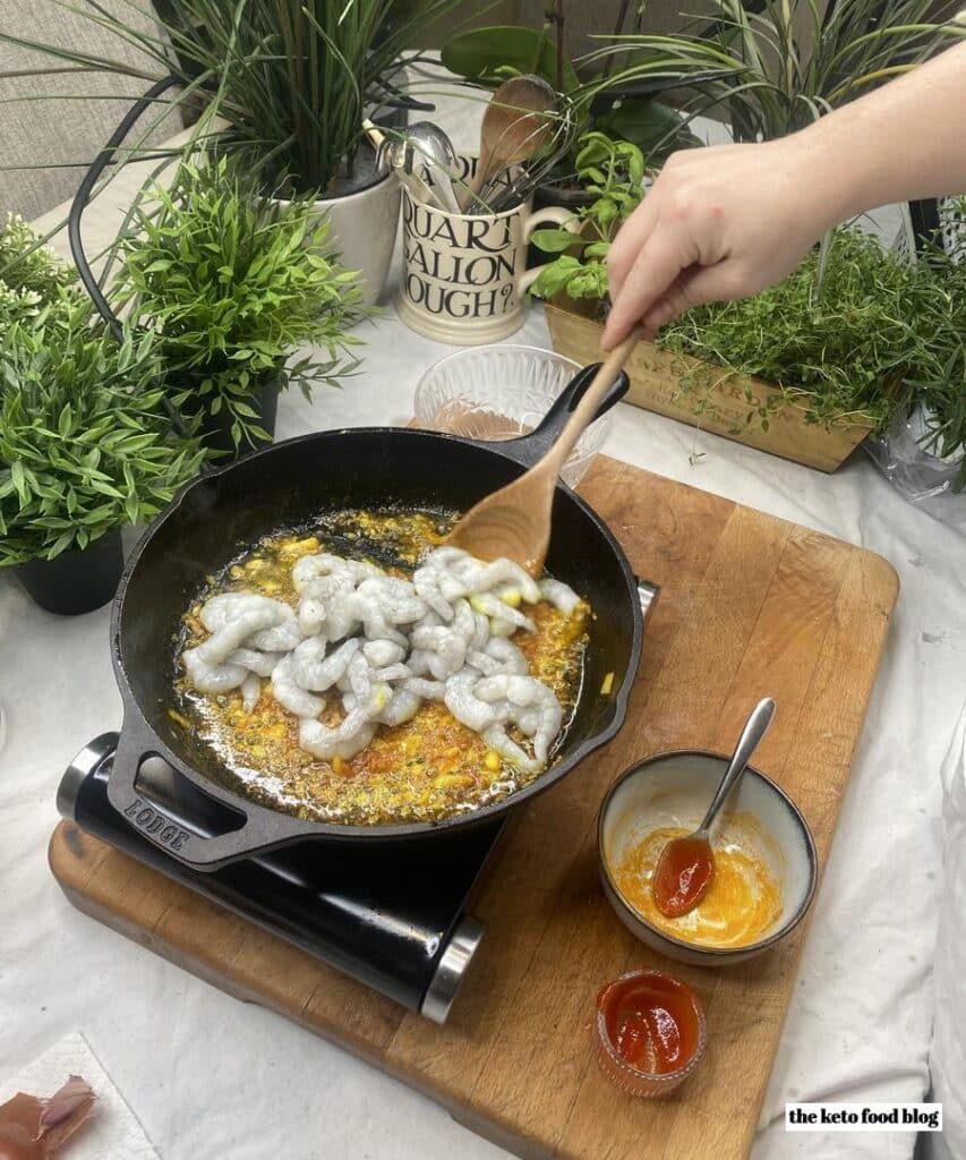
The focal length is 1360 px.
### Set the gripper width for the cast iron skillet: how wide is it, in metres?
about 0.268 metres

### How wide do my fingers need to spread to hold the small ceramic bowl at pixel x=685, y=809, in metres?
about 0.113 metres

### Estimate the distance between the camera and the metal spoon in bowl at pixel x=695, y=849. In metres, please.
about 0.671 metres

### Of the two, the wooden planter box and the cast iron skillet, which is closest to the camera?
the cast iron skillet

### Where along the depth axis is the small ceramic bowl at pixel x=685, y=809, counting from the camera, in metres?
about 0.695 metres

